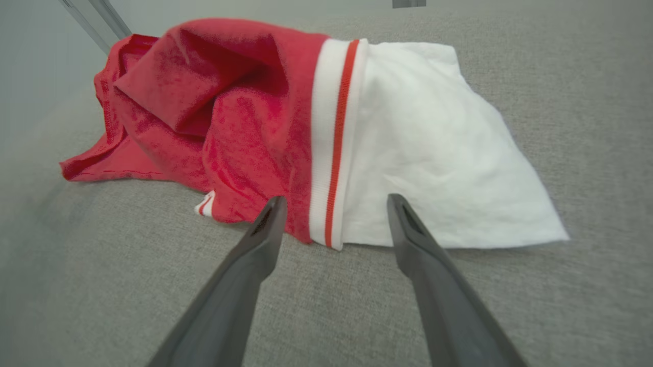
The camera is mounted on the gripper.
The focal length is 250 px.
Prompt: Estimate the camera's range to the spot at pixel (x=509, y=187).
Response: About 3.6 inches.

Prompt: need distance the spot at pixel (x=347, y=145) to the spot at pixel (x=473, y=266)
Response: About 3.1 inches.

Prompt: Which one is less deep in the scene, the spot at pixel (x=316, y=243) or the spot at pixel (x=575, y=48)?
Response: The spot at pixel (x=316, y=243).

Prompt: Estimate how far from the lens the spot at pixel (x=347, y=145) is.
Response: About 4.1 inches.

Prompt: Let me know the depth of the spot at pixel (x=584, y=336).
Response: About 3.5 inches.

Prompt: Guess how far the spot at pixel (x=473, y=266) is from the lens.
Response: About 4.4 inches.

